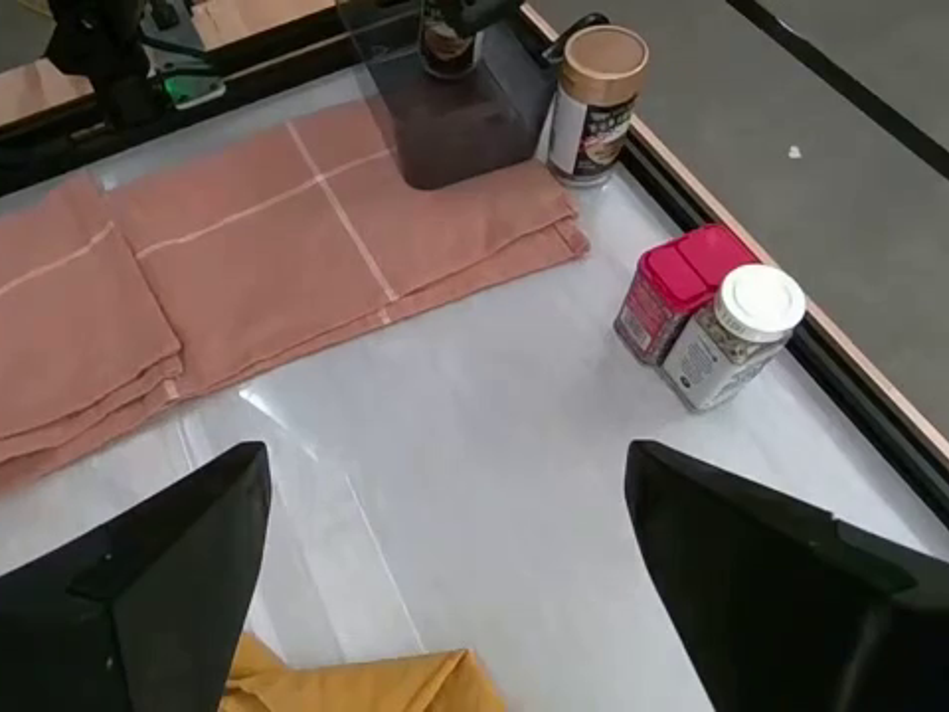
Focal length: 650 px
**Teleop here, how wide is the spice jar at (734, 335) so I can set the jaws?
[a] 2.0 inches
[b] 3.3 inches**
a

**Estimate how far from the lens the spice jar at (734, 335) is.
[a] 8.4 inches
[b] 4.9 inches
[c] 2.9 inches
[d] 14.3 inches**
d

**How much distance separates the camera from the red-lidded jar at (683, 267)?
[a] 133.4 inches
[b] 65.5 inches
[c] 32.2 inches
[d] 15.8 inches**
d

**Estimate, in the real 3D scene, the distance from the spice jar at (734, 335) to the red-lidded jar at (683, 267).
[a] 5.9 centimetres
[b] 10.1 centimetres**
a

